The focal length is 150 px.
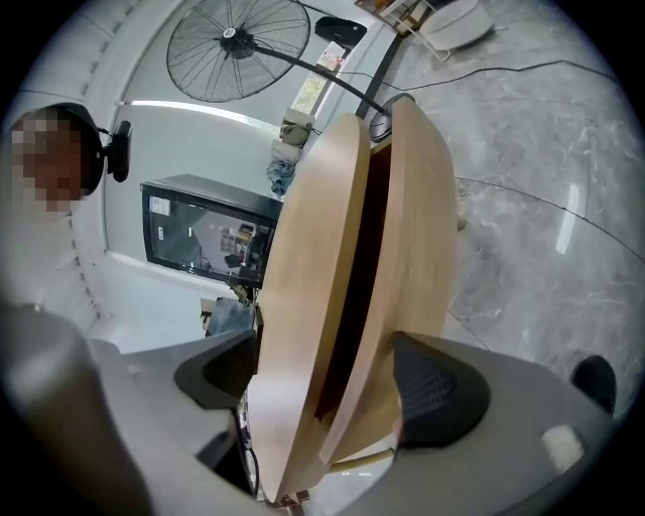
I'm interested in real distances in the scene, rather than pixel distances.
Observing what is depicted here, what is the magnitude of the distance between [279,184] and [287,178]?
8.4cm

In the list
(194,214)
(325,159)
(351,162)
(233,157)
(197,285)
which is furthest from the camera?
(197,285)

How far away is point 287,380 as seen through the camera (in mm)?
151

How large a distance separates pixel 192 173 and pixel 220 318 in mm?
1393

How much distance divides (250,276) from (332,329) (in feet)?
2.235

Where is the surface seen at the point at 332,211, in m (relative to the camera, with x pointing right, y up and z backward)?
(0.010, 0.046, -0.147)

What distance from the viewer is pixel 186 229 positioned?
0.502 metres

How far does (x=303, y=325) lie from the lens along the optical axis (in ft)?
0.475

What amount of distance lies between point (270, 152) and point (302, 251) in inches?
58.30

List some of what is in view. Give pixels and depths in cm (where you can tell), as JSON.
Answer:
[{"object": "drawer", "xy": [418, 243]}, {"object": "dark screen", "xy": [203, 233], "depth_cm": 53.3}]

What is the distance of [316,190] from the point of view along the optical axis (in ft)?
0.685

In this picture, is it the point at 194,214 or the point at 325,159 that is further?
the point at 194,214

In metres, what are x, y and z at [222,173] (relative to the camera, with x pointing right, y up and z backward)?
(-0.924, 0.779, -1.164)

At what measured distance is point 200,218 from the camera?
0.499 metres

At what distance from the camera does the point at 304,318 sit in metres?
0.147

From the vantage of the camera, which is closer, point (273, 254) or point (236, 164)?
point (273, 254)

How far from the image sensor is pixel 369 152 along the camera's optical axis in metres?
0.131

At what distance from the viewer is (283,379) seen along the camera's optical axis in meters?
0.162
